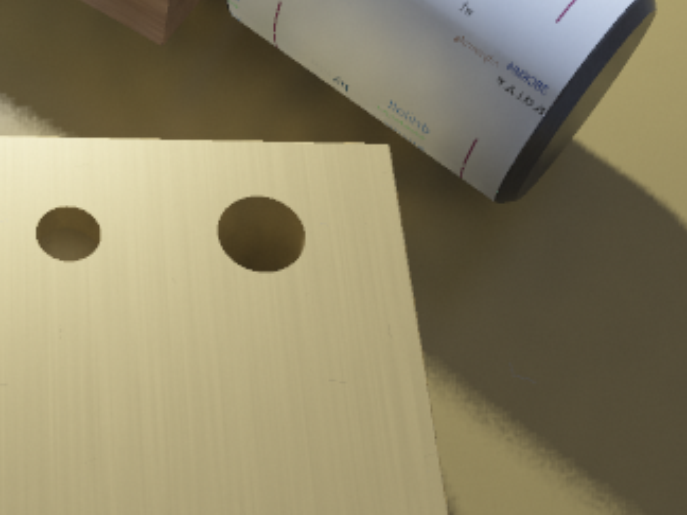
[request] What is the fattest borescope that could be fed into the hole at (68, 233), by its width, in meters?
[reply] 0.016
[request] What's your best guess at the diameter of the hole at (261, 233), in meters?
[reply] 0.022
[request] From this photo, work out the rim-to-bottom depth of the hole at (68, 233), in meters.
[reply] 0.010
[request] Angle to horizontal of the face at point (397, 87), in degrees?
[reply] 86
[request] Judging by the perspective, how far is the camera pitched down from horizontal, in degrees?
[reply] 56
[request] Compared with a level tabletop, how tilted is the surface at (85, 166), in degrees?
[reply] 0
